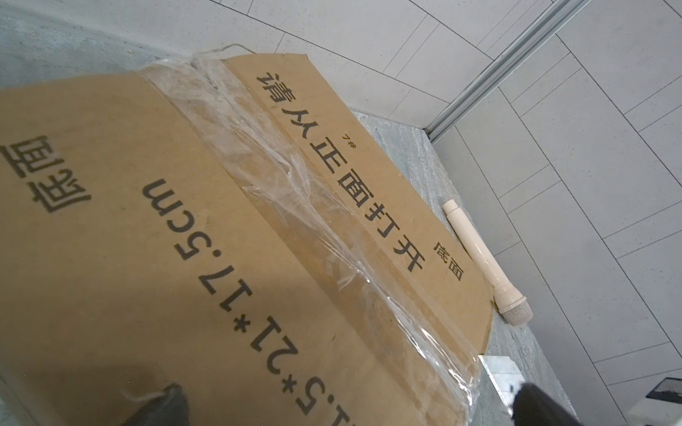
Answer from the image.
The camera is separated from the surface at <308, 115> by 219 mm.
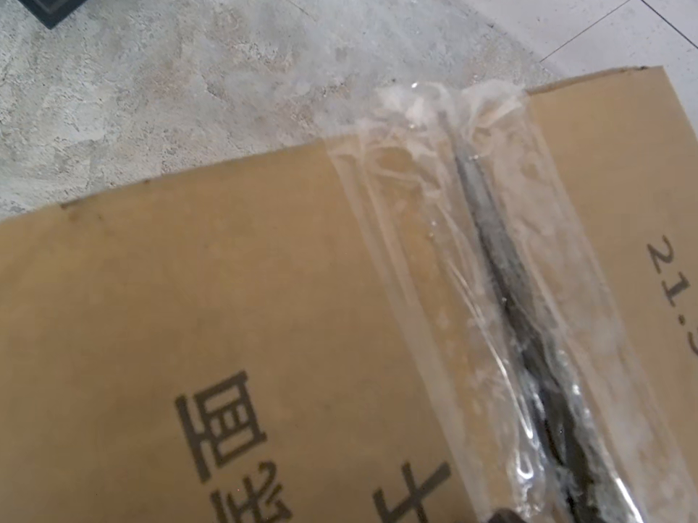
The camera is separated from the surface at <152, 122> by 263 mm.
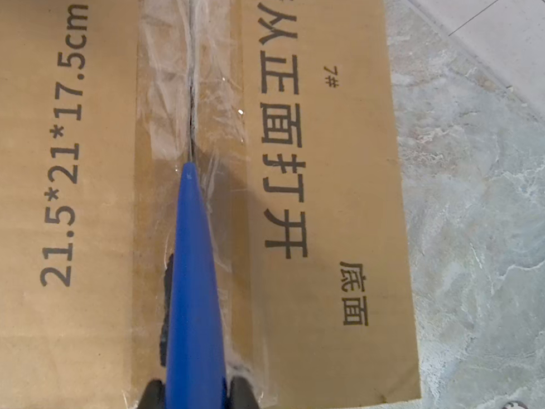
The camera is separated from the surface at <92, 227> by 141 mm.
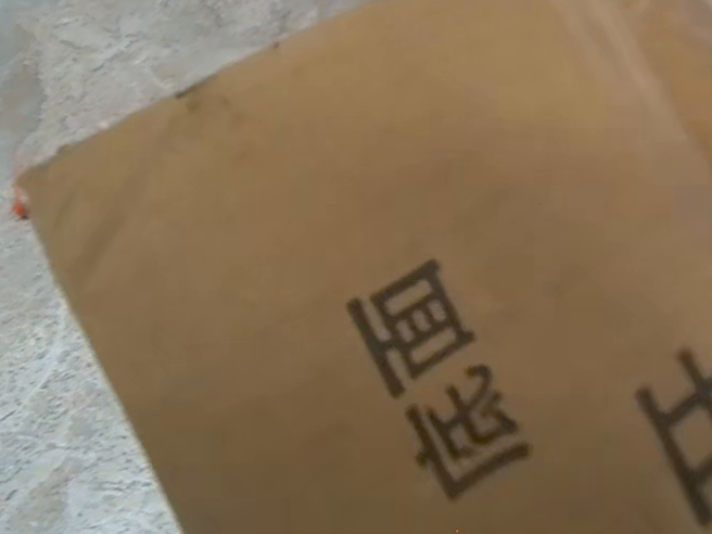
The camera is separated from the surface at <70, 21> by 273 mm.
